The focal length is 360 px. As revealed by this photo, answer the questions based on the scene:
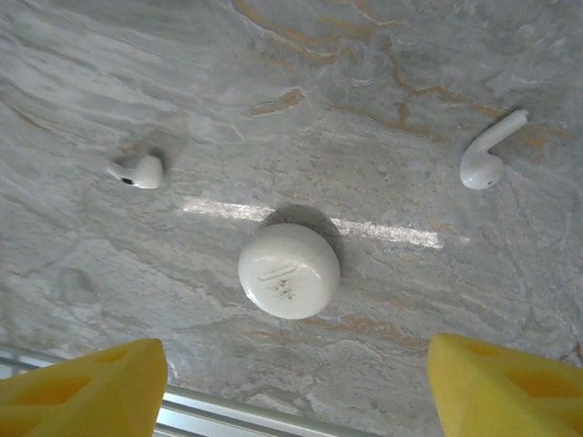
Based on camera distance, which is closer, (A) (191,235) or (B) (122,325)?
(A) (191,235)

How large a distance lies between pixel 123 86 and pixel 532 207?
18.9cm

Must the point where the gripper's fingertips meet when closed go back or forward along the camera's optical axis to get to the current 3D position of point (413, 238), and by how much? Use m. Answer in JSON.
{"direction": "forward", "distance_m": 0.070}

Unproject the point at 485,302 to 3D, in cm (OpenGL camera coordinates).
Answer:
(9.1, -4.0, -16.7)

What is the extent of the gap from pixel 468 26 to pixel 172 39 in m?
0.118

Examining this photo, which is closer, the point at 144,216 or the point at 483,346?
the point at 483,346

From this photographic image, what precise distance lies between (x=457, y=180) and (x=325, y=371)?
0.133m

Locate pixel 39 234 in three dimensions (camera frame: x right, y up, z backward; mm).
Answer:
(-159, -10, -221)

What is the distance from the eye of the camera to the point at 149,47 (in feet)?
0.512

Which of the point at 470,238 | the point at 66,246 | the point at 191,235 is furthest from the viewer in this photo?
the point at 66,246

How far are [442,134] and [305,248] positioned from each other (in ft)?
0.243

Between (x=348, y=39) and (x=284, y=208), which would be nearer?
(x=348, y=39)

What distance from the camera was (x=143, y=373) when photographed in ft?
0.270

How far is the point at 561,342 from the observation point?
0.166 meters

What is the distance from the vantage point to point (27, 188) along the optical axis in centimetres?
20.7

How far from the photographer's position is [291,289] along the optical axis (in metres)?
0.165

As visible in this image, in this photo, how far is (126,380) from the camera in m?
0.074

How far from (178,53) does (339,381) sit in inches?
7.67

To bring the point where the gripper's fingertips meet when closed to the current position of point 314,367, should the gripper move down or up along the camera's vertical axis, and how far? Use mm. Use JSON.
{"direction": "down", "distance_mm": 53}

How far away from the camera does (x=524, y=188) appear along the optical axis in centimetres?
14.3

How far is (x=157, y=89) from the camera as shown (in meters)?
0.163

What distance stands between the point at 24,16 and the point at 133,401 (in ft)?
0.600

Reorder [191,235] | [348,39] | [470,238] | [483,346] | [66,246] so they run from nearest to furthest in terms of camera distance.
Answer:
[483,346]
[348,39]
[470,238]
[191,235]
[66,246]

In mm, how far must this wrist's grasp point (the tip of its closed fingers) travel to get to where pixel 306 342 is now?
117

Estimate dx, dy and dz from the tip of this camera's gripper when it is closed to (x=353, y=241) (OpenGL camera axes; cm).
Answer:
(2.8, 2.4, -7.8)

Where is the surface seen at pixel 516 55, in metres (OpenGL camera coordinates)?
(0.080, 0.058, -0.126)

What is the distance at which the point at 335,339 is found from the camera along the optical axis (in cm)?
19.8
